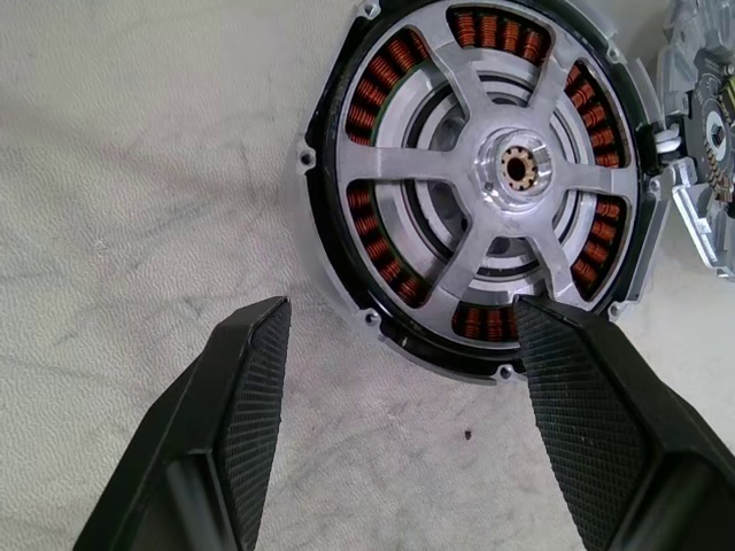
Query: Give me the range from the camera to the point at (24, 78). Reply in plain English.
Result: From the lens, the point at (24, 78) is about 99 mm away.
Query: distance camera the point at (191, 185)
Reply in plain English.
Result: Along the camera's viewing axis, the point at (191, 185) is 109 mm out.
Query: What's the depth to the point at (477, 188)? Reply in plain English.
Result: The estimated depth of the point at (477, 188) from the camera is 107 mm.
